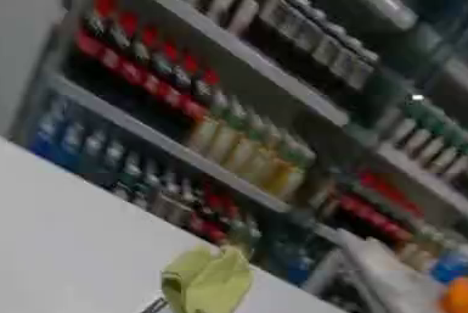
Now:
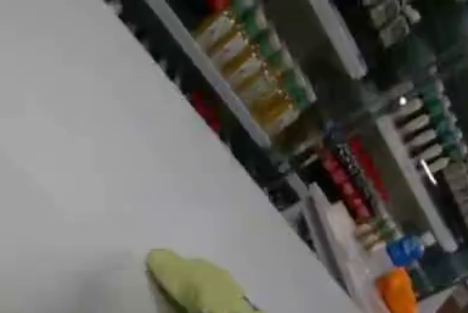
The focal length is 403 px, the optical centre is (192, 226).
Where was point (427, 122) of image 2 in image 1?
[428, 134]
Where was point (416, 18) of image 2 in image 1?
[373, 57]
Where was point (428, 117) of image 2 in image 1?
[426, 130]
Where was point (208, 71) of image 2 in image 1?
[209, 168]
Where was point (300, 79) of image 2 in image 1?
[293, 143]
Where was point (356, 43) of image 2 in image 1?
[330, 97]
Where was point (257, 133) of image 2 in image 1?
[272, 202]
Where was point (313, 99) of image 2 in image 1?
[310, 155]
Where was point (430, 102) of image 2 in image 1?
[422, 117]
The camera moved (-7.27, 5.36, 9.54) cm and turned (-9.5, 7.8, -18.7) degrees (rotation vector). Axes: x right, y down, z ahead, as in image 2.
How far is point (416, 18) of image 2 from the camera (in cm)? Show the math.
In image 1: (373, 57)
Lens distortion: small
Without the rotation = (373, 57) rotated by (9.5, -7.8, 18.7) degrees = (377, 48)
Disparity in x = 377 - 416 = -39 px
Pixels from centre = 377 - 192 = 185 px
Depth = (focal length · move right - pixels from centre · move ahead) / disparity = (403 · (-7.27) - 185 · 9.54) / (-39) = (-2929.81 - 1764.9) / (-39) = -4694.71 / (-39) = 120.4 cm
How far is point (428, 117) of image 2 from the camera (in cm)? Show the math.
In image 1: (426, 130)
Lens distortion: small
Without the rotation = (426, 130) rotated by (9.5, -7.8, 18.7) degrees = (393, 137)
Disparity in x = 393 - 428 = -35 px
Pixels from centre = 393 - 192 = 201 px
Depth = (focal length · move right - pixels from centre · move ahead) / disparity = (403 · (-7.27) - 201 · 9.54) / (-35) = (-2929.81 - 1917.54) / (-35) = -4847.35 / (-35) = 138.5 cm
